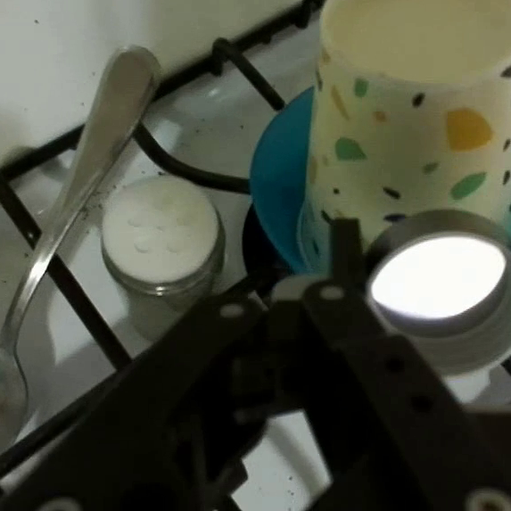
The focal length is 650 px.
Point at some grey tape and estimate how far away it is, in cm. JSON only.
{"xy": [476, 350], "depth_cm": 16.1}
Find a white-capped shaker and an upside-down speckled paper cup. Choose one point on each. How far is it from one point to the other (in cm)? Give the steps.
White-capped shaker: at (164, 230), depth ≈ 21.8 cm
Upside-down speckled paper cup: at (416, 128), depth ≈ 17.8 cm
Gap across the image ≈ 8.4 cm
Depth gap = 21.8 - 17.8 = 4.0 cm
Distance = sqrt(gap across the image^2 + depth gap^2) = sqrt(8.4^2 + 4.0^2) = 9.3 cm
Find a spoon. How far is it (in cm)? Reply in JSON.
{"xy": [83, 180], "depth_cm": 25.1}
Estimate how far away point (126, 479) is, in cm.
8.1
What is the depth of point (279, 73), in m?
0.345
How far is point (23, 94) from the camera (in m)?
0.306
